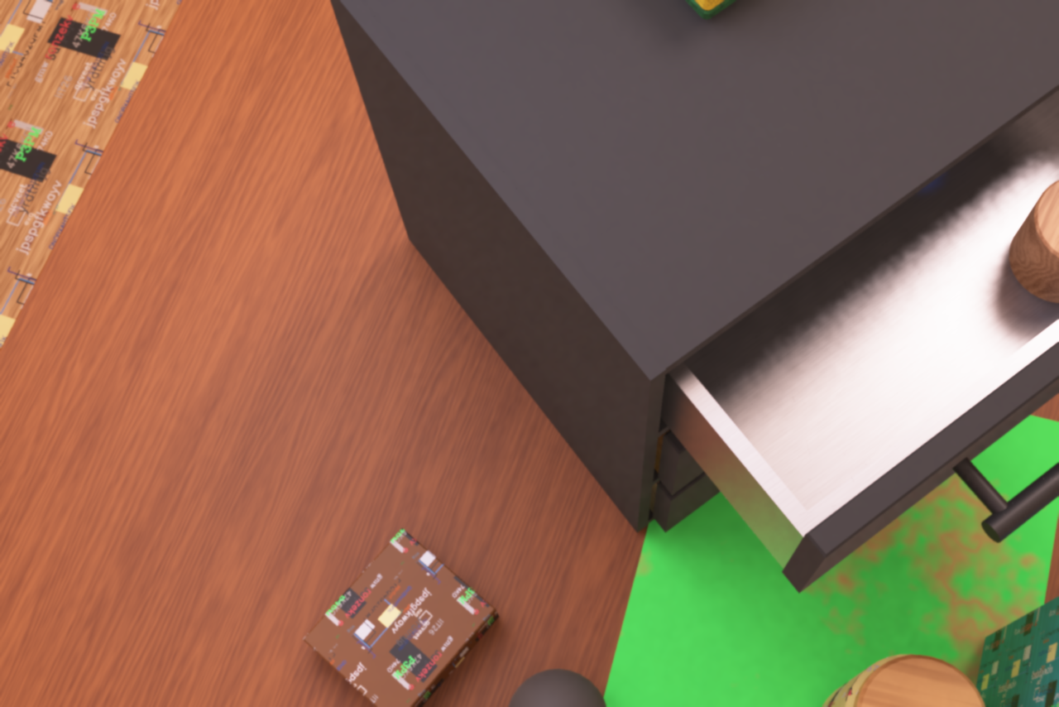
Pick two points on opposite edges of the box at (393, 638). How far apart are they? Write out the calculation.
True span ≈ 8.3 cm
Edges: (352, 684), (452, 572)
Apparent span = √((452 − 352)² + (684 − 572)²) = 150 px
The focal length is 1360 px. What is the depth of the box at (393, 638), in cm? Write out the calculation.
Distance from the camera = focal length × true span / apparent span = 1360 × 8.3 / 150 = 75.3 cm
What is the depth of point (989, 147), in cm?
66.9
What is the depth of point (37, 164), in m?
1.999
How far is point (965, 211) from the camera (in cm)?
65.8
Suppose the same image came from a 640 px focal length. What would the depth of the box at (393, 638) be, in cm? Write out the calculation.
Distance from the camera = focal length × true span / apparent span = 640 × 8.3 / 150 = 35.4 cm
